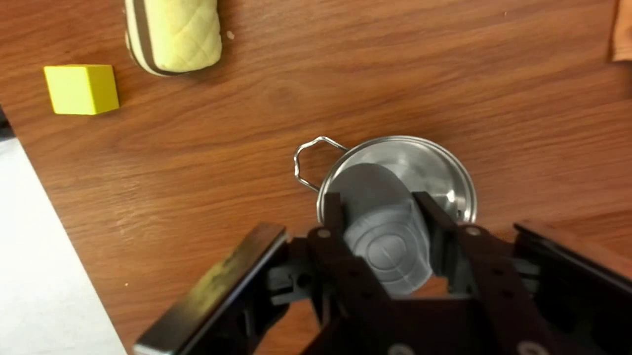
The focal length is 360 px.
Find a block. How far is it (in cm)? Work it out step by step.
Location: (82, 85)
Edges: (80, 64), (83, 114)
Size in pixels = sqrt((83 - 80)^2 + (114 - 64)^2) = 50 px
Physical size ≈ 3.2 cm
Depth = focal length * physical size / size in pixels = 360 * 3.2 / 50 = 23.0 cm
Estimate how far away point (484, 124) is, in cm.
24.6
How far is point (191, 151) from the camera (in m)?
0.27
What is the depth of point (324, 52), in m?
0.24
